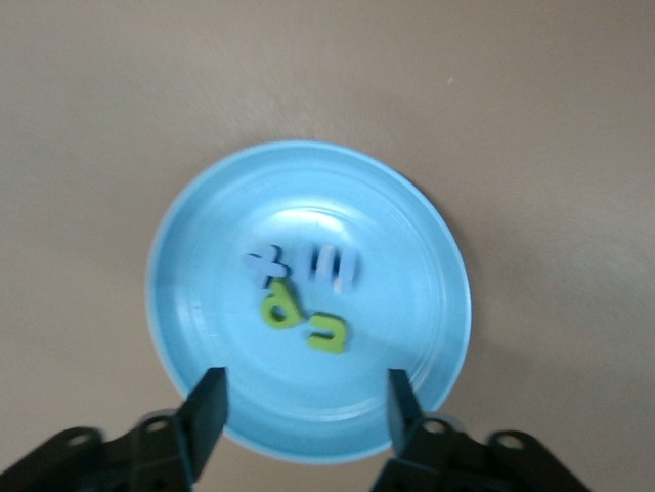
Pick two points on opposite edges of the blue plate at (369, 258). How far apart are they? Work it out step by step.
Real size ≈ 19.8 cm
Edge pixels: (185, 189), (431, 409)
Size in the image = √((431 − 185)² + (409 − 189)²) = 330 px
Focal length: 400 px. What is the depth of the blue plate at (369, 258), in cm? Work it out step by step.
Distance = focal length × real size / size in the image = 400 × 19.8 / 330 = 24.0 cm
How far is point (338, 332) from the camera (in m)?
0.25
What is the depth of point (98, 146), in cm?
27.1
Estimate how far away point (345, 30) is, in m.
0.23
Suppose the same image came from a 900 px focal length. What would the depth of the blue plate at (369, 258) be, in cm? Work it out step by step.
Distance = focal length × real size / size in the image = 900 × 19.8 / 330 = 54.0 cm
